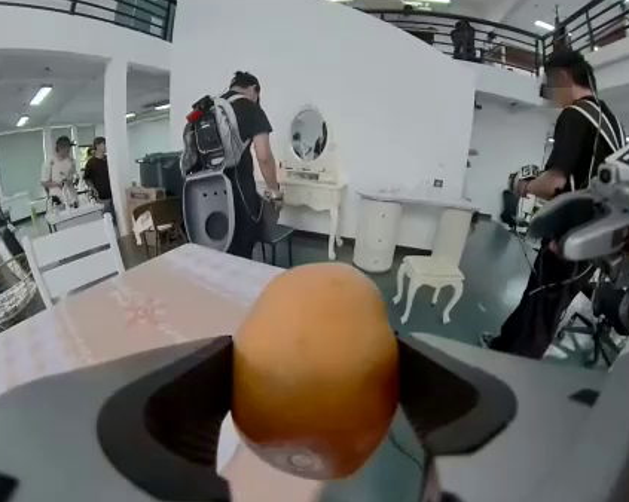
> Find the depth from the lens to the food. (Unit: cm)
Relative to the camera, the food sits at a depth of 7 centimeters.
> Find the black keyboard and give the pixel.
I can't find the black keyboard in this picture.
